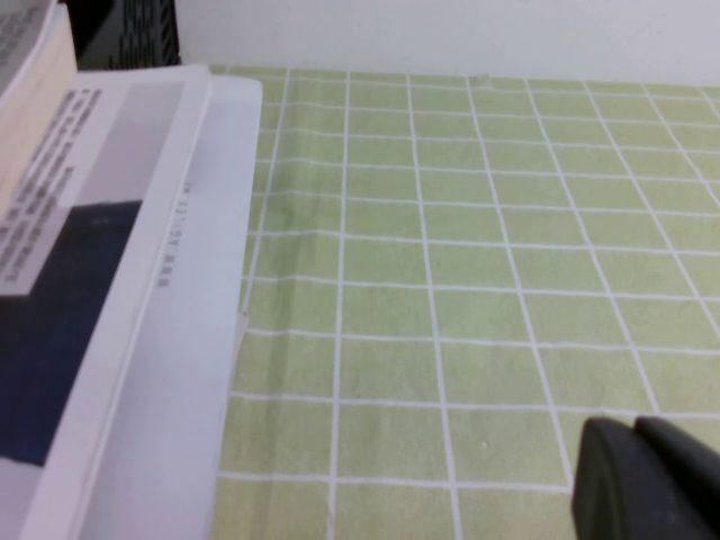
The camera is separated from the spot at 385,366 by 292 mm.
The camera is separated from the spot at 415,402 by 280 mm.
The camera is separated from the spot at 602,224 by 371 mm.
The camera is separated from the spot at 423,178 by 396 mm.
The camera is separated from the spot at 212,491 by 143 mm.
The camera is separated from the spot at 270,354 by 294 mm.
